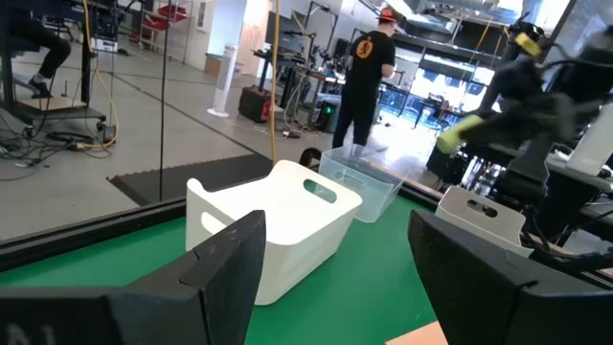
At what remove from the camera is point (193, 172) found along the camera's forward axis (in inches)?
91.54

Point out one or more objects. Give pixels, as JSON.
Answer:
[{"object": "person", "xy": [369, 66]}]

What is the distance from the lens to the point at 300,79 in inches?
152.06

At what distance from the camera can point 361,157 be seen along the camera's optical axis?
2.328ft

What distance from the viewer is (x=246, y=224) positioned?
0.093 meters

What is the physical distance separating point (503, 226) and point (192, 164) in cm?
224.9

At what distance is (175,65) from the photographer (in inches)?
219.22

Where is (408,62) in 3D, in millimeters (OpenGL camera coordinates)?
(1371, 1552, -4258)

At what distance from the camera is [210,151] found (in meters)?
2.771

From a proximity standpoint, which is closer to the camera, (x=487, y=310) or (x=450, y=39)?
(x=487, y=310)

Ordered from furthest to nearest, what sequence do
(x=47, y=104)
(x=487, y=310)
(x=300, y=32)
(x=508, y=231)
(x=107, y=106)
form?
(x=300, y=32) > (x=107, y=106) > (x=47, y=104) > (x=508, y=231) > (x=487, y=310)

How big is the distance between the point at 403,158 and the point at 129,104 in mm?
3187

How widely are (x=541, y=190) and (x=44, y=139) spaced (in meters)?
2.791

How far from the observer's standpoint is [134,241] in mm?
335

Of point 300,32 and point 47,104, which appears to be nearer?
point 47,104

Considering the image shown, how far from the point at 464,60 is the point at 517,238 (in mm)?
4097

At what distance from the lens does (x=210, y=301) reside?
0.205 feet

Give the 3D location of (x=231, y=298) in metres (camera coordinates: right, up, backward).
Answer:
(-0.018, -0.029, -0.073)
